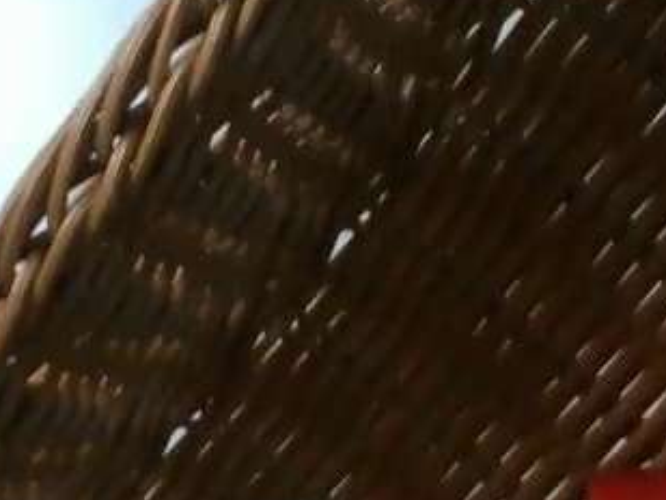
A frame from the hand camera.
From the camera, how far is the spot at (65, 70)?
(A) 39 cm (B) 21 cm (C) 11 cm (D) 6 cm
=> A
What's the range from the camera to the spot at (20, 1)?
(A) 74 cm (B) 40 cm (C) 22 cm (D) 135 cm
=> B
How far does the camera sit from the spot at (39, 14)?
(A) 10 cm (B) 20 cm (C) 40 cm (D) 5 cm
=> C
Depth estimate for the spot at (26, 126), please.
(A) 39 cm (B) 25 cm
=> A
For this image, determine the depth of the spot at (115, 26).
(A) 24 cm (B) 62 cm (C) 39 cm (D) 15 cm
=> C
